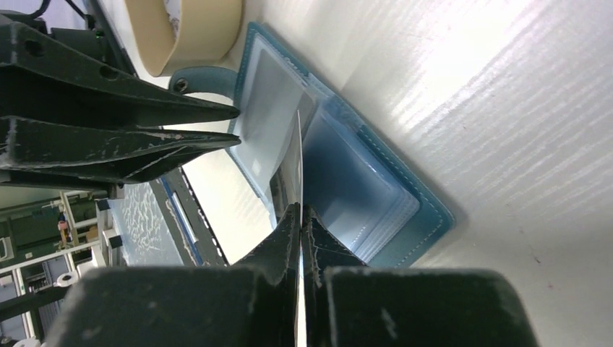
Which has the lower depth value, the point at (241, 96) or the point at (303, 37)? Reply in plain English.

The closer one is the point at (303, 37).

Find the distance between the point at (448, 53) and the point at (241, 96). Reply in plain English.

Around 13.7 centimetres, point to point.

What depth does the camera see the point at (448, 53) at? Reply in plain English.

Estimated at 11.3 centimetres.

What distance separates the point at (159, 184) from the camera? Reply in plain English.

Its depth is about 40.9 centimetres.

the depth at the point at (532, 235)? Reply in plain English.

Somewhere near 10.5 centimetres.

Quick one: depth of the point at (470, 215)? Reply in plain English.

About 11.9 centimetres from the camera.

